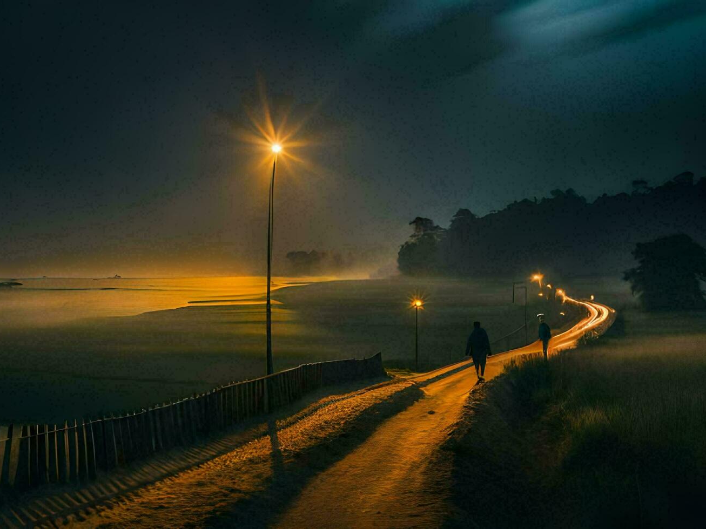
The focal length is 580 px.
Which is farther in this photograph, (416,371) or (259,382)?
(416,371)

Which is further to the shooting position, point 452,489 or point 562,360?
point 562,360

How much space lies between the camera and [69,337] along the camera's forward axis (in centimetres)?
5419

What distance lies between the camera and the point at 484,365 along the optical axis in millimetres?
20337

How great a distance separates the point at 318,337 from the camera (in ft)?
187

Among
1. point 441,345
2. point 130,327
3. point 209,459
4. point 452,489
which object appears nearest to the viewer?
point 452,489

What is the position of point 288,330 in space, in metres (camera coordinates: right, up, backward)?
(-7.21, -7.38, -64.71)

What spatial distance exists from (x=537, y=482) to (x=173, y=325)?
62885 millimetres

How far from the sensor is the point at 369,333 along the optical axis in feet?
203

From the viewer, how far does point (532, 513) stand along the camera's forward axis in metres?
8.88

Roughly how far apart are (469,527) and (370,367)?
71.7ft

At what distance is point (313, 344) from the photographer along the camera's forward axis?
5161cm

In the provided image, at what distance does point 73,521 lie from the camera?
858 centimetres

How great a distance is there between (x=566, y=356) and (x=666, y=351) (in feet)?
25.5

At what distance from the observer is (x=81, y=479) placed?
10.6m

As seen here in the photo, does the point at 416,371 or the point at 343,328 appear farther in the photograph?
the point at 343,328

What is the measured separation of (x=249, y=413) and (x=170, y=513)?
8450 millimetres

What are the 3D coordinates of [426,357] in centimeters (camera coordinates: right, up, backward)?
(583, -744, -4628)

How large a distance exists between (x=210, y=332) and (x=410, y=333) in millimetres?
21082

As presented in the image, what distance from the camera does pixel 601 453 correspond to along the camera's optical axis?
33.4ft

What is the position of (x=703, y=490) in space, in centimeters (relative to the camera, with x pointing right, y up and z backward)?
(500, -323, -840)

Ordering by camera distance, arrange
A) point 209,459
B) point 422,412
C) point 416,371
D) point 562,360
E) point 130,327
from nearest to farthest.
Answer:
point 209,459 < point 422,412 < point 562,360 < point 416,371 < point 130,327

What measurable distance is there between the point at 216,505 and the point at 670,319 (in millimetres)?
65700
